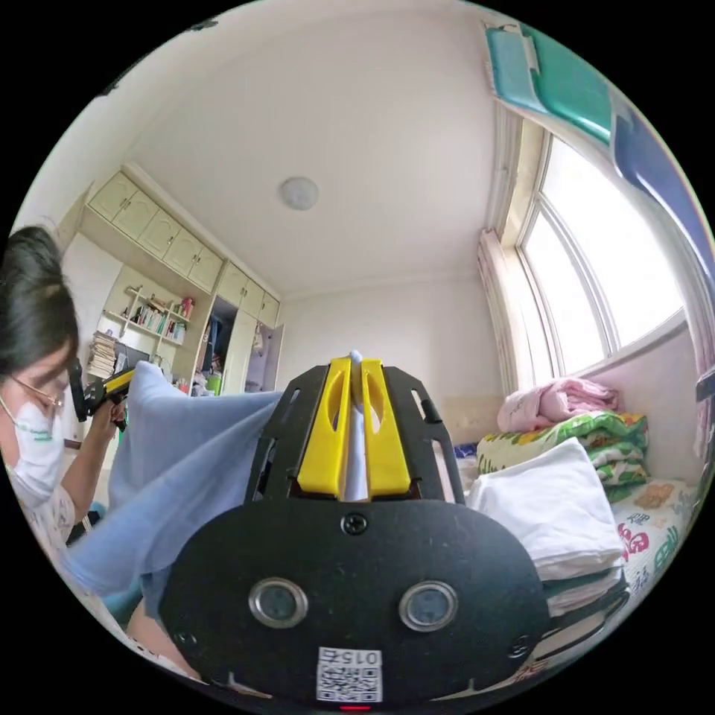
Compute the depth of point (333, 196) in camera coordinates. 2.33 m or so.
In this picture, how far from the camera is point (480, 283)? Maybe 3.30 m.
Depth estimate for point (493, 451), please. It's about 1.13 m away.
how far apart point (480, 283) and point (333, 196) About 2.86 m, straight-line.
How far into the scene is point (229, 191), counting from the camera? Close to 2.05 m.
